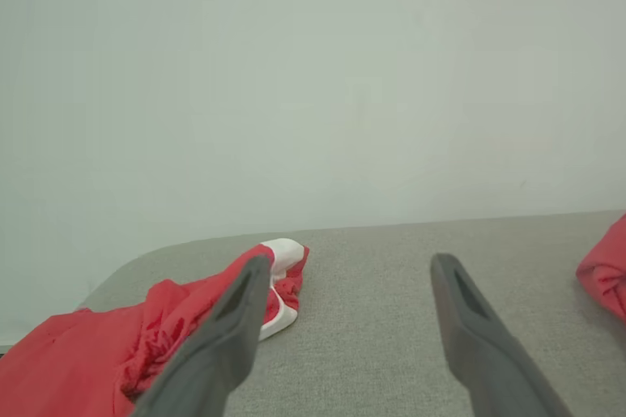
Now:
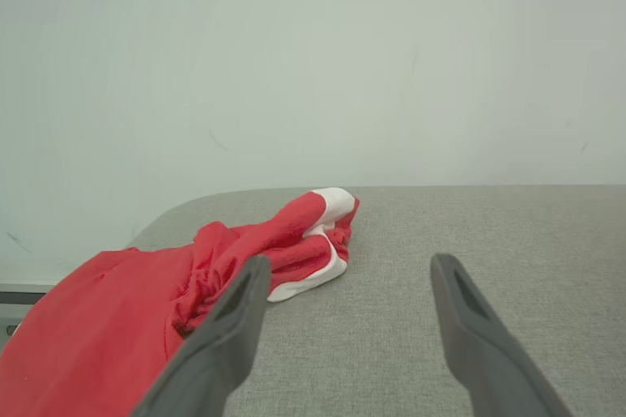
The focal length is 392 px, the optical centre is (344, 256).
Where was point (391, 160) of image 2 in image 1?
[345, 202]
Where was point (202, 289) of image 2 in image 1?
[152, 350]
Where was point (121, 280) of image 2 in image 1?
[72, 344]
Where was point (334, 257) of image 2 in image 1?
[282, 308]
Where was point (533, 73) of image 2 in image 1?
[469, 116]
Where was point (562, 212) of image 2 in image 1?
[500, 247]
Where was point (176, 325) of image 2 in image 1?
[125, 389]
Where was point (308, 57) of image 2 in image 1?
[258, 110]
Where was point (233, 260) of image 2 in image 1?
[181, 319]
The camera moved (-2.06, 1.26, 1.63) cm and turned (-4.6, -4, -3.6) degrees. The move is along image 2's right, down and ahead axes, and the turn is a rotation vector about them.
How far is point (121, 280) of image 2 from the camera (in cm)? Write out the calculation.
Match in image 1: (72, 344)
Lens distortion: too large to triangulate
Estimated depth ≈ 31.3 cm
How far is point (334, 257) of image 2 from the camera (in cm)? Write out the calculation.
Match in image 1: (282, 308)
Lens distortion: small
Corrected for the turn = (282, 308) rotated by (4.6, 4, 3.6) degrees = (308, 273)
Shift in x = 308 - 334 = -26 px
Pixels from centre = 308 - 344 = -36 px
Depth = (focal length × move right - pixels from centre × move ahead) / shift = (392 × (-2.06) - (-36) × 1.63) / (-26) = (-807.52 - (-58.68)) / (-26) = -748.84 / (-26) = 28.8 cm
